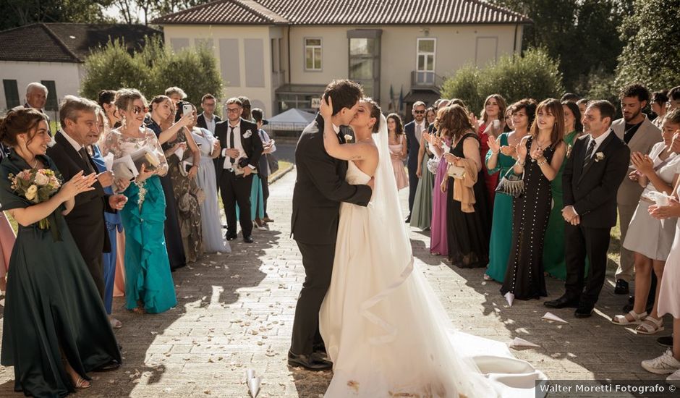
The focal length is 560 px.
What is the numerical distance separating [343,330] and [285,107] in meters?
34.2

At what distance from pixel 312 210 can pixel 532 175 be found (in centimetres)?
294

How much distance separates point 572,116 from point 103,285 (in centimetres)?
559

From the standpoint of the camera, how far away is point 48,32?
134 feet

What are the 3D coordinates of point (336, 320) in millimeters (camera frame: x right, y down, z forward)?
(-33, 1008, 4645)

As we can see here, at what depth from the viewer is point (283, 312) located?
19.7ft

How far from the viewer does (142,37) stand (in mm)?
44344

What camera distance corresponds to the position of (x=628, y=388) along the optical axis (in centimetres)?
433

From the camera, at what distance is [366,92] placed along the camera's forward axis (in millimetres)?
35125

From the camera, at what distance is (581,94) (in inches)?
1547

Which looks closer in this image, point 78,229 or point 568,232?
point 78,229

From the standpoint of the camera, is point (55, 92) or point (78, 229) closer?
point (78, 229)

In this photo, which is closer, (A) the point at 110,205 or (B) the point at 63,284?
(B) the point at 63,284

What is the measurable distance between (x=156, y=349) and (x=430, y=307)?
2.52 meters

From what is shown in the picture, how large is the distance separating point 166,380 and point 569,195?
4370 millimetres

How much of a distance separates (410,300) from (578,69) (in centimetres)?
4367

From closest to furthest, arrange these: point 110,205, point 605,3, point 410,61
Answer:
1. point 110,205
2. point 410,61
3. point 605,3

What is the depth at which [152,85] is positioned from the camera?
28.7 m

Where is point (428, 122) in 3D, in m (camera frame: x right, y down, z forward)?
(1.80, -1.55, 11.36)

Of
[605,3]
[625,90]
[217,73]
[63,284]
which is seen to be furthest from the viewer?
[605,3]

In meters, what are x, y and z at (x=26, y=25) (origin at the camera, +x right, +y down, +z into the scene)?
(-23.29, -12.87, 41.47)

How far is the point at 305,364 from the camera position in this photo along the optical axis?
15.5 feet

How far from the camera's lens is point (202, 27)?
35000 millimetres
